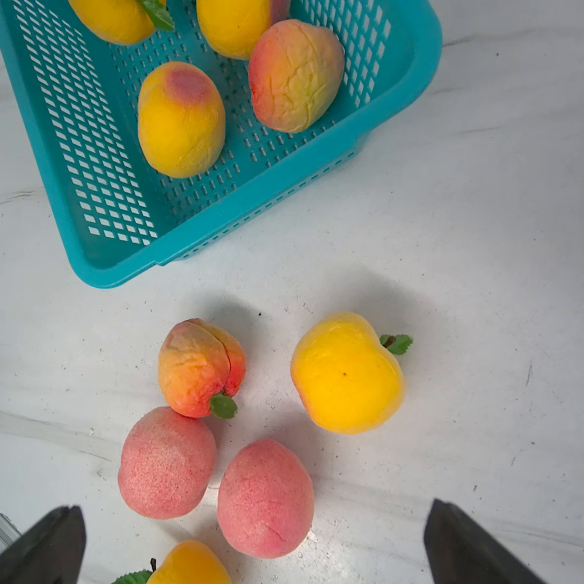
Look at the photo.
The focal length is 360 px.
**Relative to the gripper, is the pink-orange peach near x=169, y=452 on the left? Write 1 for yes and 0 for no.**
1

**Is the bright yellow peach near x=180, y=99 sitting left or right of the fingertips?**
Going by the photo, left.

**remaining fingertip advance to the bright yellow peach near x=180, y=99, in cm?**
Still 25.5 centimetres.

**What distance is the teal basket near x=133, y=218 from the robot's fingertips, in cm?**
28.4 centimetres.

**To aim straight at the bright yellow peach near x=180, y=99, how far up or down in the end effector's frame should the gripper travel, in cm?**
I'd say 10.7 centimetres up.

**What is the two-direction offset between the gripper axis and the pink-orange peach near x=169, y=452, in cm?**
Go 6.2 centimetres left and 11.1 centimetres down.

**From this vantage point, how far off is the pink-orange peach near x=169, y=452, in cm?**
Roughly 26.6 centimetres.

